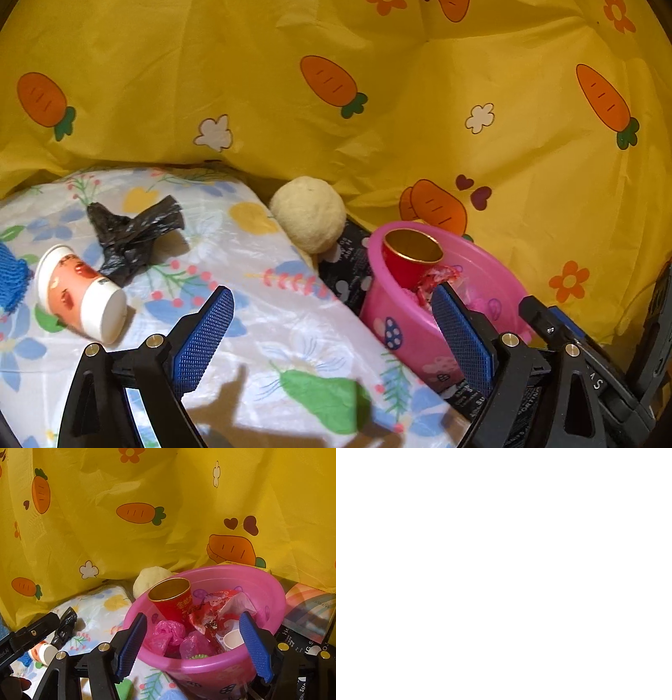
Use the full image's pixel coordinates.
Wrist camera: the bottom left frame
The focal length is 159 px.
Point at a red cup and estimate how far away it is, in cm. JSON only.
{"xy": [172, 600], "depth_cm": 25.2}
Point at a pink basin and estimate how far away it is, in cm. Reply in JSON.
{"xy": [206, 665], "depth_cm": 12.6}
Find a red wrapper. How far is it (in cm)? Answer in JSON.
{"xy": [213, 611], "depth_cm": 29.5}
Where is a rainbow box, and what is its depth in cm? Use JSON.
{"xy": [311, 613], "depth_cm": 21.6}
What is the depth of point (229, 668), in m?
0.155
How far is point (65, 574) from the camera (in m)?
0.394
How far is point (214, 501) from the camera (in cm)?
38.6
